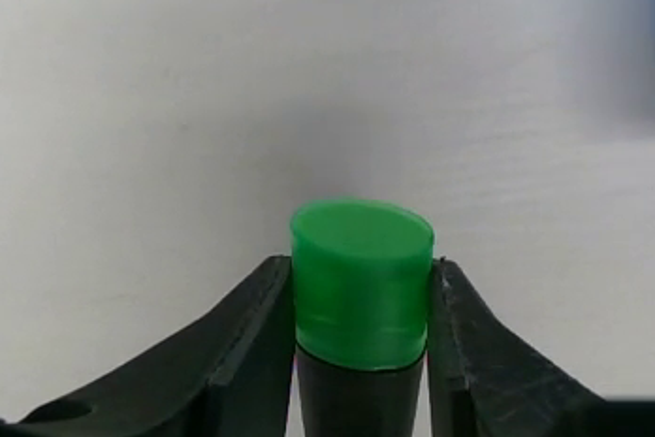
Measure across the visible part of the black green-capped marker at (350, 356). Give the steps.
Real size ≈ 1.6 cm
Endpoints: (298, 356), (422, 356)
Size in the image = 422 - 298 = 124 px
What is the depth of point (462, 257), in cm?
25.8
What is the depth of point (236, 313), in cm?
10.8
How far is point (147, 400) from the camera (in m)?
0.079
